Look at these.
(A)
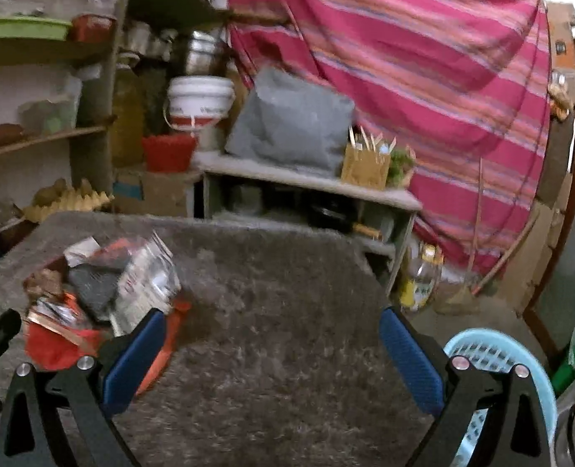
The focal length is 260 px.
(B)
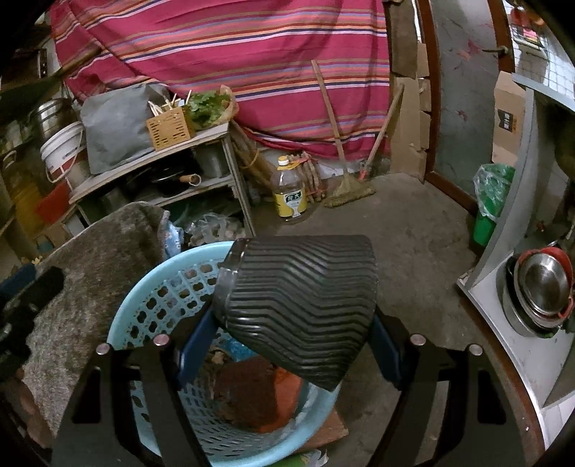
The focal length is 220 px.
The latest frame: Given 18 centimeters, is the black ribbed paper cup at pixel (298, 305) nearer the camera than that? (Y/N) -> Y
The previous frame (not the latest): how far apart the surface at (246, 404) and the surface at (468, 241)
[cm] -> roughly 142.2 centimeters
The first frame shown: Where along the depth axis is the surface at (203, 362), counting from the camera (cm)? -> roughly 23.5 centimeters
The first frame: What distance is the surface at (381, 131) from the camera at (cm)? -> roughly 104.5 centimeters
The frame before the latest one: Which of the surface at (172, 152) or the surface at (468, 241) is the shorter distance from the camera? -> the surface at (172, 152)
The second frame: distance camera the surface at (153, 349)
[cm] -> roughly 6.1 centimeters
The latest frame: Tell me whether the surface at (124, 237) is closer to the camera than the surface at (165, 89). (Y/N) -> Y
